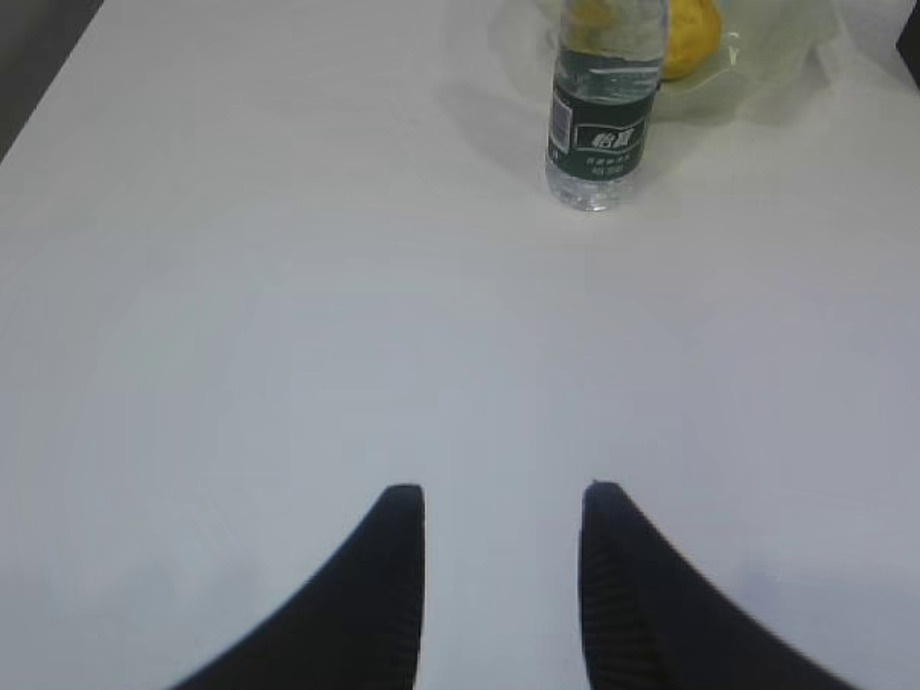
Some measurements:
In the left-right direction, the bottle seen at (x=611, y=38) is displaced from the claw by 5.9 centimetres to the right.
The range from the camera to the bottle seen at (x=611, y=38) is 38.8 centimetres.
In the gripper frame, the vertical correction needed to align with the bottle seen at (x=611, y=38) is 7.8 centimetres up.
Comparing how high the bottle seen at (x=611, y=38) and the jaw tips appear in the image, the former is higher.
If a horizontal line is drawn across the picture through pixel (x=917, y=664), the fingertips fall above it.
